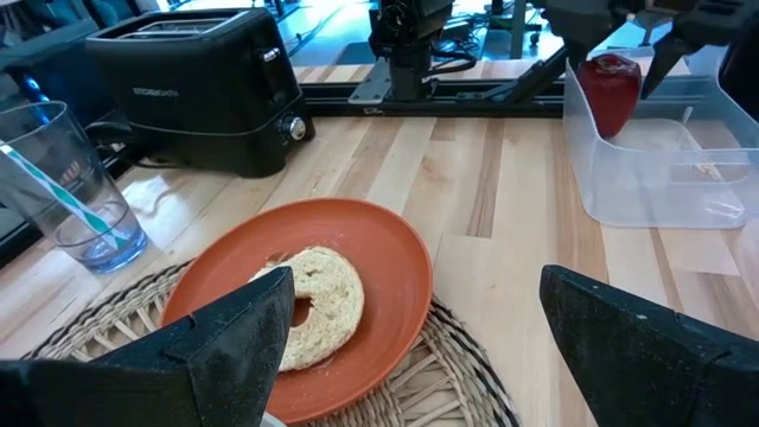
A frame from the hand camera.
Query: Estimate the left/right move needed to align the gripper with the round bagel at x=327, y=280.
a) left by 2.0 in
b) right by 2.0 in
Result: a
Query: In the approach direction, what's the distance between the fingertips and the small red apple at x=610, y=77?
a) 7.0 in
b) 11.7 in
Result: b
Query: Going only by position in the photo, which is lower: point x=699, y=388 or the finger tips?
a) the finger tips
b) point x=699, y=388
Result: b
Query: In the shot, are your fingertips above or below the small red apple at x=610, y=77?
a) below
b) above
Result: a
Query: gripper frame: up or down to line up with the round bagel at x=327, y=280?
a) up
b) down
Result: b
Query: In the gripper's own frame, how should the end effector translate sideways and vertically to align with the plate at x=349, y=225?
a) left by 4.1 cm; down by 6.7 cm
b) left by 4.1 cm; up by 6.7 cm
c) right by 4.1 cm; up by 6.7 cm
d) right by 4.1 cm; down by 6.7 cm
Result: a
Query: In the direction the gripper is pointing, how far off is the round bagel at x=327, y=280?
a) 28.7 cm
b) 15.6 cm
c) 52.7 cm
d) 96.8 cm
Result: b
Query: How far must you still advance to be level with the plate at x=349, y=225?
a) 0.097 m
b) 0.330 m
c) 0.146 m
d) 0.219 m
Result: d
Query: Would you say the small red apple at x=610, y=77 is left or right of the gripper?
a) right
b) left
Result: a
